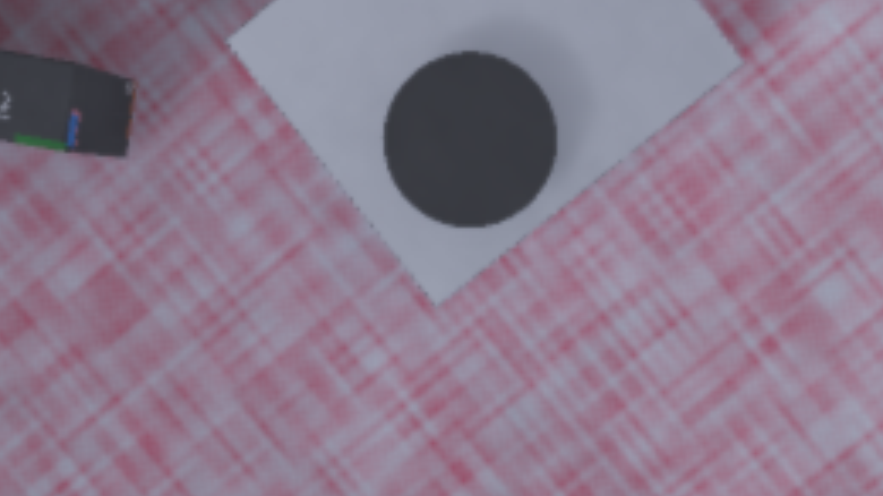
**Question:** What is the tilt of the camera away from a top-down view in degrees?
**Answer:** 3

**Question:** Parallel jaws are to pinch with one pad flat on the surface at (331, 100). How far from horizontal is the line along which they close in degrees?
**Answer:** 90

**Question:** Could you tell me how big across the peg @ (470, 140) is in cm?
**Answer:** 4

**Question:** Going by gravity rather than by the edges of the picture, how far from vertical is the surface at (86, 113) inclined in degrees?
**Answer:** 1

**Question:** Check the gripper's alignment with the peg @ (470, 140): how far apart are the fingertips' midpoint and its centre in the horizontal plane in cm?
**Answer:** 5

